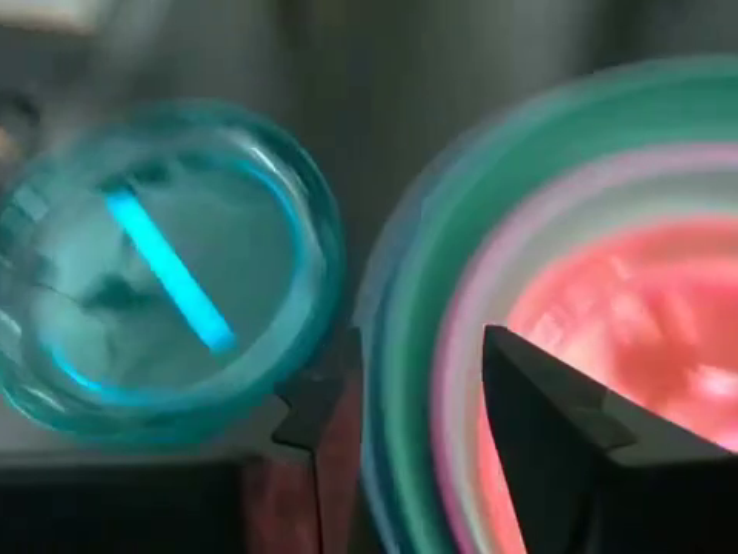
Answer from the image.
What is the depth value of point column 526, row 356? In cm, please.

From where the picture was taken, point column 526, row 356 is about 8.8 cm away.

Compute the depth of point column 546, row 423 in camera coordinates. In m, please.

Point column 546, row 423 lies at roughly 0.074 m from the camera.

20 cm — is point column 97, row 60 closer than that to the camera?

no

